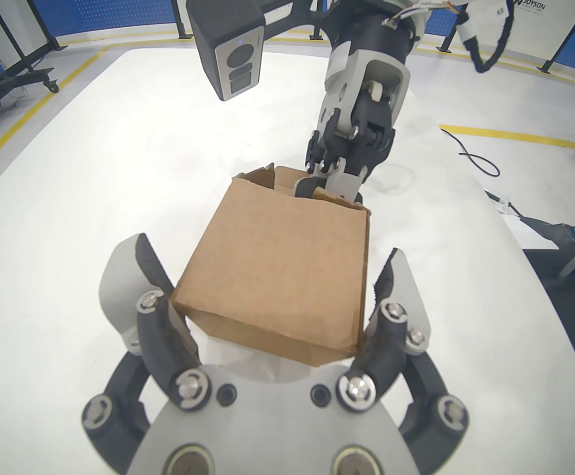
Q1. Does point (440, 298) appear closer to the camera than point (136, 103) in this picture? Reply YES or NO.
A1. YES.

Q2. What distance separates point (440, 298) from point (277, 166) in millimetres?
A2. 203 mm.

Q3. Okay, how far behind point (466, 326) does point (198, 97) sit in millimetres?
A3. 163 mm.

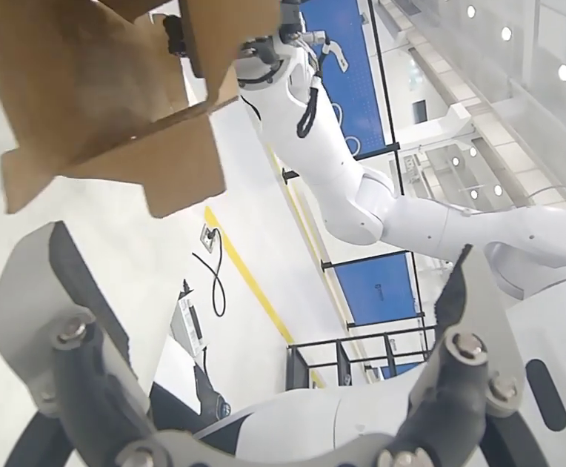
Q4. Does point (96, 234) appear closer to the camera than point (268, 257) in this picture? Reply YES or NO.
A4. YES.

Q5. What distance separates point (95, 297) from point (498, 16) in millimetres?
A5. 6629 mm.

Q6. Okay, how far behind point (563, 48) does point (447, 132) sit in millimetres?
A6. 1592 mm.

